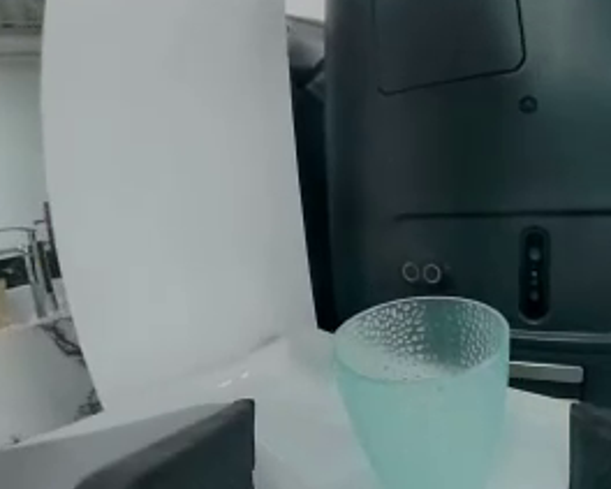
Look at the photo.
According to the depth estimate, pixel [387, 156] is 35.3 cm from the camera.
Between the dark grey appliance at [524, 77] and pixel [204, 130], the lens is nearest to the dark grey appliance at [524, 77].
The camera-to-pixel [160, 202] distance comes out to 30.6 cm.
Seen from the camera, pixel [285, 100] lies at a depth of 36.7 cm.
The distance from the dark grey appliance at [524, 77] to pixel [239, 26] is 27.9 cm.
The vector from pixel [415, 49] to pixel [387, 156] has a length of 11.3 cm.
